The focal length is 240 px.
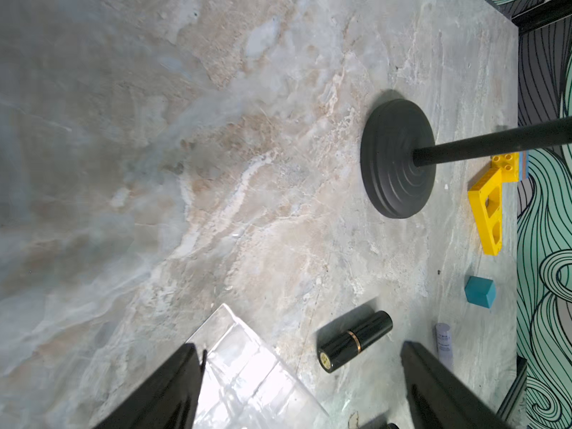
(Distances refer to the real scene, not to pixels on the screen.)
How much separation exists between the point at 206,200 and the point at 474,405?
0.469 ft

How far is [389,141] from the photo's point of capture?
214mm

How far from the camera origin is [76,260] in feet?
0.391

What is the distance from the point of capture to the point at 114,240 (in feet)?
0.415

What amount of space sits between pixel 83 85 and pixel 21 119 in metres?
0.027

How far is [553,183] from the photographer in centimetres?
47.1

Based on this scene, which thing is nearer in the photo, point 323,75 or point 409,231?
point 323,75

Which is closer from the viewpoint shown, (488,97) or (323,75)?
(323,75)

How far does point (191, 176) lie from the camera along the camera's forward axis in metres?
0.144

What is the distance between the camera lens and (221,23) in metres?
0.150

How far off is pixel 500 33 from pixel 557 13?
168 mm

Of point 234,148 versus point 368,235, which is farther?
point 368,235

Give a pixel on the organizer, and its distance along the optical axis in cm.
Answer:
[245, 371], 16.5 cm

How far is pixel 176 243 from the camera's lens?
14.1 centimetres

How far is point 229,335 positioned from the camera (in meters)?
0.159

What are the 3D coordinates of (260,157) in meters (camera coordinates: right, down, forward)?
(-0.017, -0.036, 0.166)

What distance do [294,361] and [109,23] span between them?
8.79 inches

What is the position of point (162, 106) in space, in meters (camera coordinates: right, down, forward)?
(-0.066, -0.054, 0.135)
